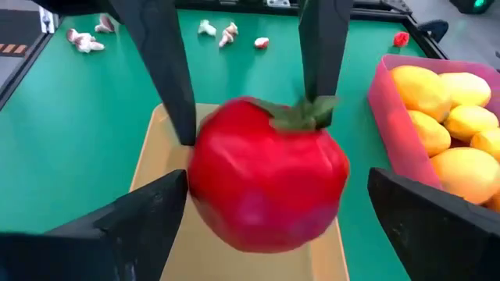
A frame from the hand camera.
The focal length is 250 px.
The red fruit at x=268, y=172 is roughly 6.1cm across.
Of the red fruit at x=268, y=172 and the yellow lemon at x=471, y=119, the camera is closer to the red fruit.
